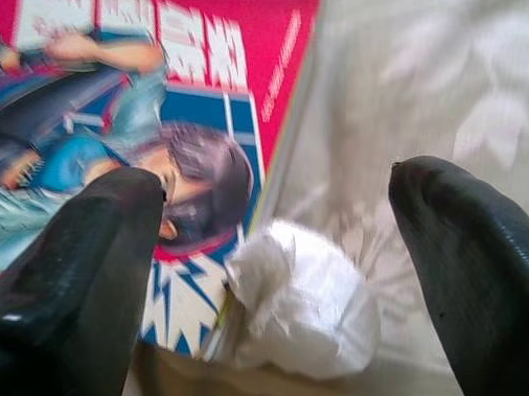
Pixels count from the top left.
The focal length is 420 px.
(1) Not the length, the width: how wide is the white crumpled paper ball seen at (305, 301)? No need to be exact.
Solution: 46 mm.
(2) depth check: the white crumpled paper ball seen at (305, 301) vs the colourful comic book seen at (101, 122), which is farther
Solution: The colourful comic book.
